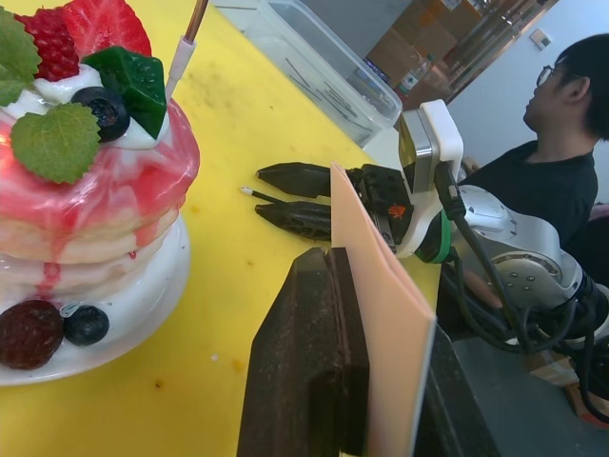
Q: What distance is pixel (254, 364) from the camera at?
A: The camera is 6.1 centimeters from pixel (254, 364).
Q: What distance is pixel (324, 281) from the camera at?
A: The camera is 6.4 centimeters from pixel (324, 281).
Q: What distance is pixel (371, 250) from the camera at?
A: The camera is 5.9 centimeters from pixel (371, 250).
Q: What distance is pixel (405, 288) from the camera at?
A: The camera is 5.2 centimeters from pixel (405, 288).
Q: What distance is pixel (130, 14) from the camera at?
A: The camera is 9.1 centimeters from pixel (130, 14).
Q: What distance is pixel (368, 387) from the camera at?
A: The camera is 5.5 centimeters from pixel (368, 387).
